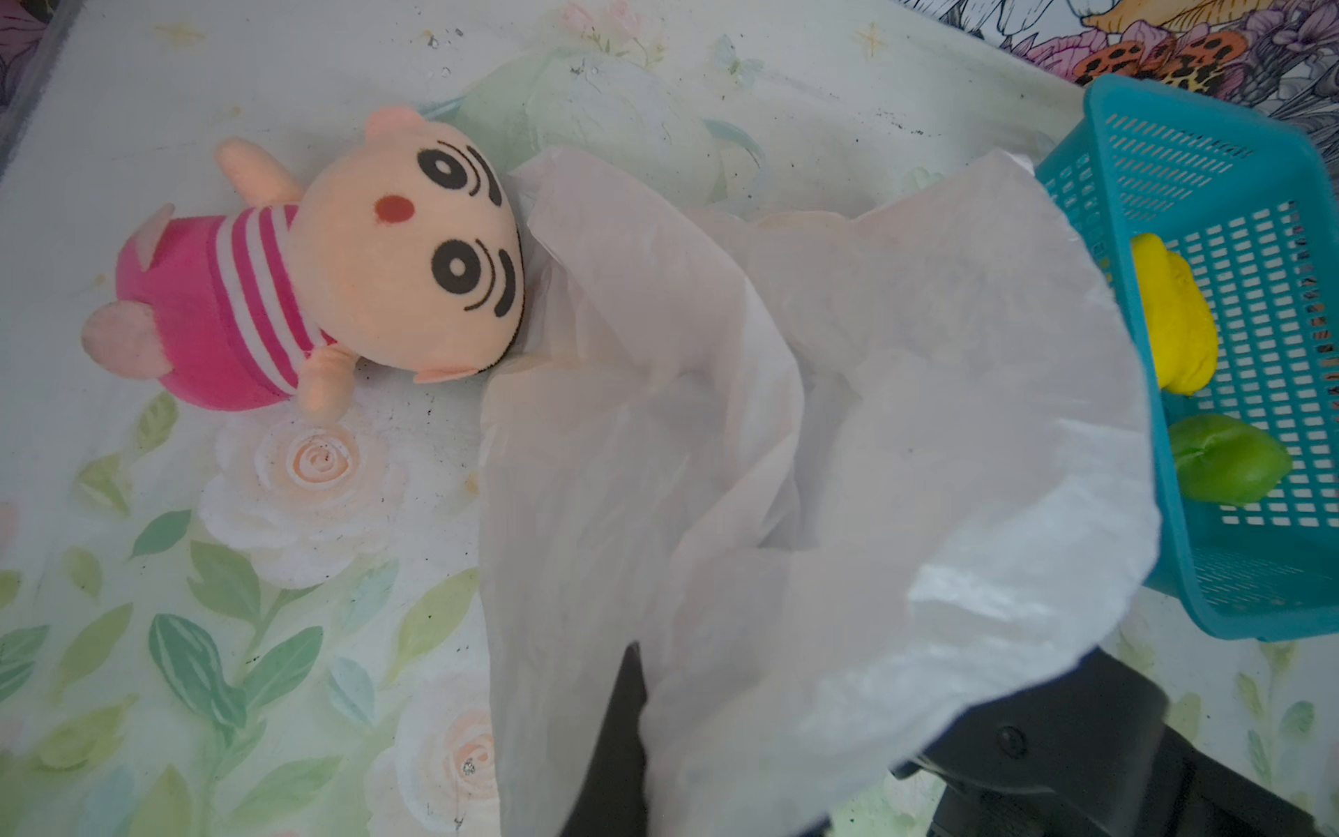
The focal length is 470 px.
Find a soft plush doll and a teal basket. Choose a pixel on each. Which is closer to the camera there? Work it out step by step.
Soft plush doll: at (374, 268), depth ~ 20.4 cm
Teal basket: at (1174, 164), depth ~ 40.5 cm
Compare the depths: 20.4 < 40.5
Closer: soft plush doll
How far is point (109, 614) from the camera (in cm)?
23.1
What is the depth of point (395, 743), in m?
0.248
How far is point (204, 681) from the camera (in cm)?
23.4
